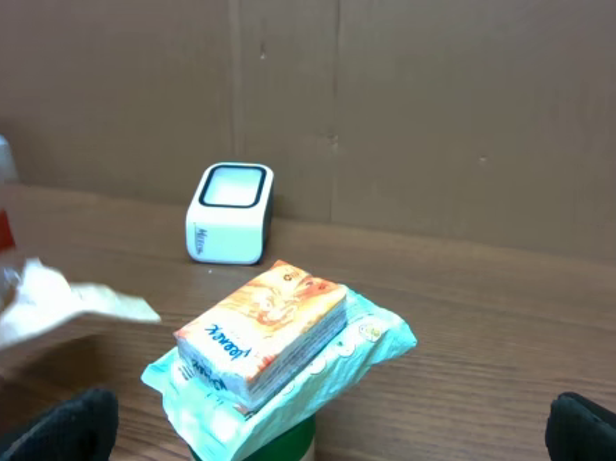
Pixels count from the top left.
How distant is the snack packet located at (224, 431) from the gripper fingertips? I need it in mm.
119
